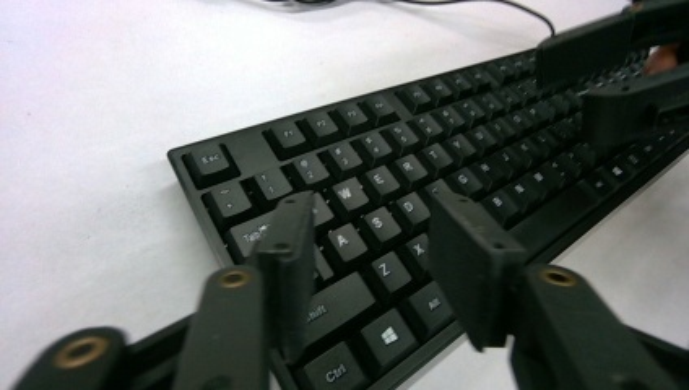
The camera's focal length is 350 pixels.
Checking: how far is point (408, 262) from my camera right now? ~15.1 cm
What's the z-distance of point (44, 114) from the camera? ~16.9 cm
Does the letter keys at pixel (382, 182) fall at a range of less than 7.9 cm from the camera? no
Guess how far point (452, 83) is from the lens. ~22.3 cm
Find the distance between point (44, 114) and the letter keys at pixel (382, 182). ~16.6 cm
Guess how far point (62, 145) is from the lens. ~16.2 cm
